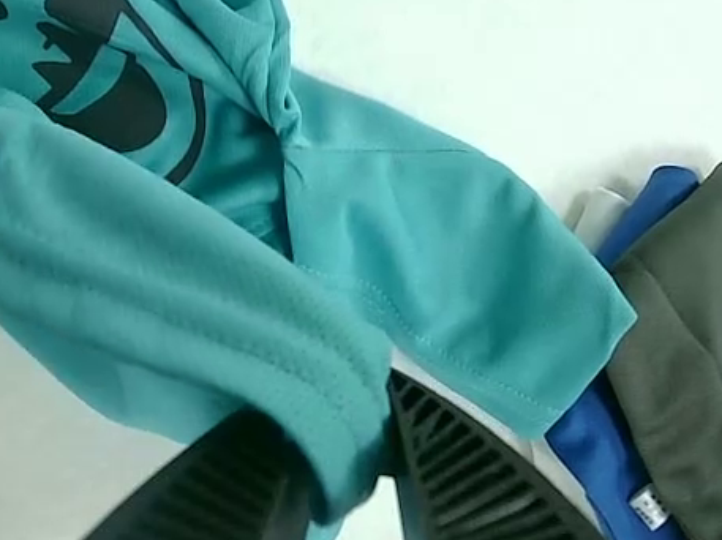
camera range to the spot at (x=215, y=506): 0.096 m
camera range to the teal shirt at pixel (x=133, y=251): 0.121 m
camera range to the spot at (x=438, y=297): 0.227 m
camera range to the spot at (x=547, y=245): 0.224 m
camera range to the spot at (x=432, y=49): 0.282 m
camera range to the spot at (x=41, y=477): 0.207 m
